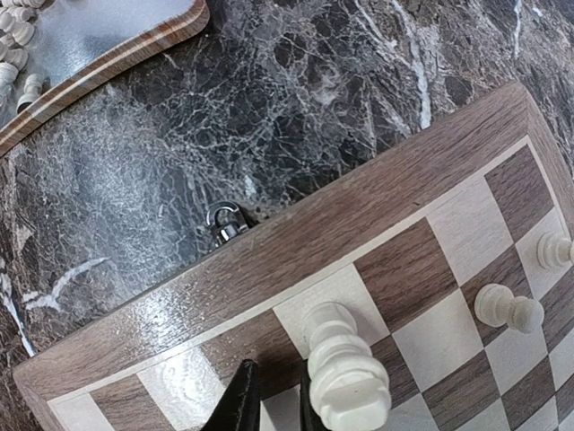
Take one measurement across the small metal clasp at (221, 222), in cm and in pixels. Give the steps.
Real span: about 1.5 cm
Endpoints: (210, 229), (240, 212)
Span in pixels = sqrt((240 - 210)^2 + (229 - 212)^2) = 34 px
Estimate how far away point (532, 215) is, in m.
0.096
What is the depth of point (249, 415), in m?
0.064
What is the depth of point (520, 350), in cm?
9.4
